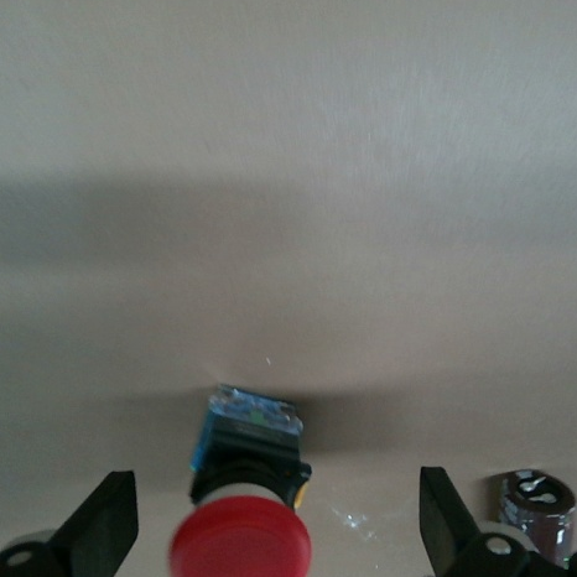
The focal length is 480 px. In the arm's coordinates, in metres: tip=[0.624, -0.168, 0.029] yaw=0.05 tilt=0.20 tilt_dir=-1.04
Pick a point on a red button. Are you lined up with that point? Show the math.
Red button: pixel (242, 551)
Spot straight below the gripper: (280, 480)
Offset right in the image ≈ -0.012 m
Offset up in the image ≈ 0.009 m, ignoring height (the point only appears below the landing spot because of the viewpoint)
Image right, in the arm's axes = (cos(yaw), sin(yaw)) = (cos(0.05), sin(0.05)) = (0.999, 0.050)
Image up, in the arm's axes = (-sin(yaw), cos(yaw)) = (-0.050, 0.999)
Move = offset right × image right + offset up × image up = -0.012 × (0.999, 0.050) + 0.009 × (-0.050, 0.999) = (-0.012, 0.008) m
New position = tip + move = (0.624, -0.168) + (-0.012, 0.008) = (0.612, -0.160) m
Distance to move = √((-0.012)² + 0.008²) = 0.014 m
Lined up (within 0.02 m)? 0.014 < 0.02, so yes
